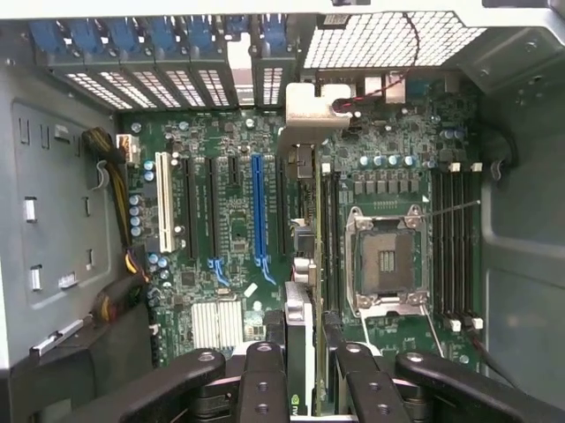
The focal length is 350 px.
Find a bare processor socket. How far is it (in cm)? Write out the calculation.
Location: (386, 261)
Opposite edges: (385, 216), (388, 313)
Size in the image = √((388 - 385)² + (313 - 216)²) = 97 px
True size ≈ 8.7 cm
Depth = focal length · true size / size in the image = 350 · 8.7 / 97 = 31.4 cm
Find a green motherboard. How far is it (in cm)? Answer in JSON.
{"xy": [234, 221], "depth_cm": 31.2}
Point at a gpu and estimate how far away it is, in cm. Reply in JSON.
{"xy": [299, 338], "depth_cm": 12.9}
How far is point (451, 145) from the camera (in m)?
0.319
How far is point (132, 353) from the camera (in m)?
0.258
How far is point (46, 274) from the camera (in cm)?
20.0
